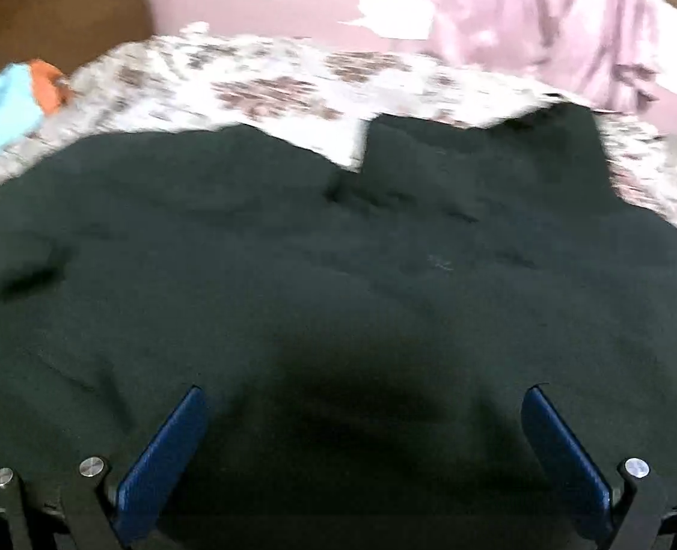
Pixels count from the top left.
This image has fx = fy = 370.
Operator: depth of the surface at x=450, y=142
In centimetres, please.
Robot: The camera is separated from the surface at x=450, y=142 by 32.5 cm.
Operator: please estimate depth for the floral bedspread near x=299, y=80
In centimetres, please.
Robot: The estimated depth of the floral bedspread near x=299, y=80 from the camera is 50.0 cm.
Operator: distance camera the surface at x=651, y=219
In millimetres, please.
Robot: In camera coordinates, the surface at x=651, y=219 has a depth of 220 mm.
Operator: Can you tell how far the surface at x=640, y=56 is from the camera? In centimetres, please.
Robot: In camera coordinates, the surface at x=640, y=56 has a depth of 60.9 cm.
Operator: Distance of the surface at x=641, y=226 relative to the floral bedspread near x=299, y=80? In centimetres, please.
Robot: The actual distance between the floral bedspread near x=299, y=80 and the surface at x=641, y=226 is close to 48.2 cm.
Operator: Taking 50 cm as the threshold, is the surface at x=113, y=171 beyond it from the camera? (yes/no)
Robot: No.
